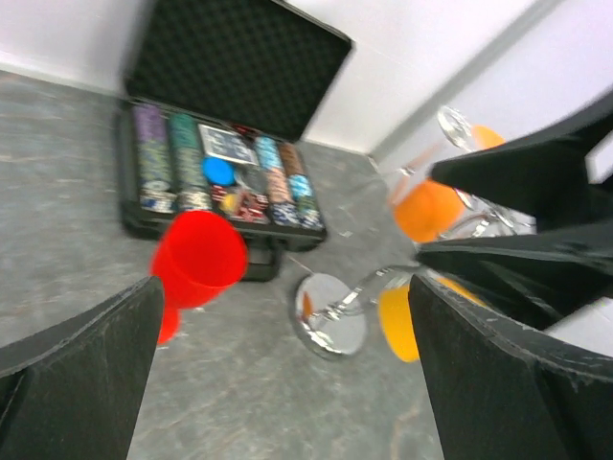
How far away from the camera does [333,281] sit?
70.2cm

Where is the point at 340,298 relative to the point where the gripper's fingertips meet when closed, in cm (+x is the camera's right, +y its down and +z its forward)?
(6.2, 9.4, 53.6)

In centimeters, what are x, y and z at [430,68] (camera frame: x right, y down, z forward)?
(26.7, -34.9, 90.0)

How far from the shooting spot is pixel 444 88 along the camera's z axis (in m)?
0.962

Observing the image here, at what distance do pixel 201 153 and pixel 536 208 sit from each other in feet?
1.530

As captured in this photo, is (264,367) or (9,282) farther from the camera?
(264,367)

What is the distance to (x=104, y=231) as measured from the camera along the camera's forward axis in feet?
1.688

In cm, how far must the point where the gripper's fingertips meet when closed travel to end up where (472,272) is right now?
12.3

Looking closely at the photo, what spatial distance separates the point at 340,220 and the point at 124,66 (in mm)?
472

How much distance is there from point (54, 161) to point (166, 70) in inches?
8.00

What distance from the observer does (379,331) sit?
2.410ft

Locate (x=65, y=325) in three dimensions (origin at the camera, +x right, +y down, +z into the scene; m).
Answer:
(-0.057, 0.022, 0.095)

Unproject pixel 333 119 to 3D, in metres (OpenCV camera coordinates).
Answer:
(0.061, -0.249, 0.937)

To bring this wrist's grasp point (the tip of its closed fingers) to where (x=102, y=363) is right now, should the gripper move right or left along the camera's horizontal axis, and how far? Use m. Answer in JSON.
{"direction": "left", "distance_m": 0.042}

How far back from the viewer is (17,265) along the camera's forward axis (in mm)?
431

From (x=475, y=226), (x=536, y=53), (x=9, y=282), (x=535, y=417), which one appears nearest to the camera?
(x=535, y=417)

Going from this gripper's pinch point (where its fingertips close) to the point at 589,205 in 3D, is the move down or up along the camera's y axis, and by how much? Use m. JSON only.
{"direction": "up", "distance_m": 0.033}

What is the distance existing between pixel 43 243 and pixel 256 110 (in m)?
0.398

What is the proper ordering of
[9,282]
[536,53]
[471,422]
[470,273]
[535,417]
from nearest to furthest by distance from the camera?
[535,417] < [471,422] < [470,273] < [9,282] < [536,53]

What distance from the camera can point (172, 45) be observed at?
0.578 metres

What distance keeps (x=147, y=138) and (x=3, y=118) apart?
176mm

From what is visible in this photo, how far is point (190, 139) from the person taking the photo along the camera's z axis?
608 mm

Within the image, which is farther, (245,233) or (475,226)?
(245,233)

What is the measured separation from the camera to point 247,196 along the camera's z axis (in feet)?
2.062

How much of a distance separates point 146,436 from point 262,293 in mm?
252

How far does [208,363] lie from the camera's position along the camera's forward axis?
1.663 ft

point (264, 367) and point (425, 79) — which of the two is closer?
point (264, 367)
